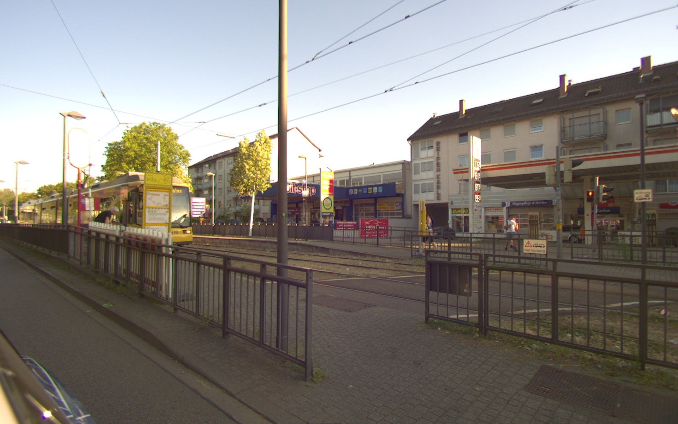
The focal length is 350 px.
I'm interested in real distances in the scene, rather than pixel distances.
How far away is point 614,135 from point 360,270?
103 feet

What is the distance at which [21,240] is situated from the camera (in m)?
16.8

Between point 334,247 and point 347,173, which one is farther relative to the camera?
point 347,173

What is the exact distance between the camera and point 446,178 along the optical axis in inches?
1603

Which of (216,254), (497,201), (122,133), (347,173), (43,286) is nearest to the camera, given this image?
(43,286)

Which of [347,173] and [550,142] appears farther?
[347,173]

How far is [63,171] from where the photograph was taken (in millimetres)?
11198

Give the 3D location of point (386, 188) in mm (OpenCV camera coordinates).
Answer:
(6502, -2700, 43064)

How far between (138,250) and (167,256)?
116 cm

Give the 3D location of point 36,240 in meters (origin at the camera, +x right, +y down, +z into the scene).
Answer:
(-11.52, 1.10, 13.66)

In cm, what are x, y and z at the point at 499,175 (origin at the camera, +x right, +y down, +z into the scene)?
(1096, -227, 2334)

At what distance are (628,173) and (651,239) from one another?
422 centimetres

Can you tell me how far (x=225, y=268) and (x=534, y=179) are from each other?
2414 cm

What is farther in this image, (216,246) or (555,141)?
(555,141)

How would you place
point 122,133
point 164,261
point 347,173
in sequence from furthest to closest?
1. point 122,133
2. point 347,173
3. point 164,261

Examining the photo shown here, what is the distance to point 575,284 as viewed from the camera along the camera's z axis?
9169 millimetres

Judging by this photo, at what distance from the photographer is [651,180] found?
26.2m

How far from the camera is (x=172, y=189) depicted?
22.6ft

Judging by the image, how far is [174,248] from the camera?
5.04 metres

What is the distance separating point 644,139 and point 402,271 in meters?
30.7

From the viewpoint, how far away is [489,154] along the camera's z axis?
37.4m

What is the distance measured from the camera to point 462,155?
39.5 metres

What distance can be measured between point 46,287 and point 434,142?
39831 millimetres
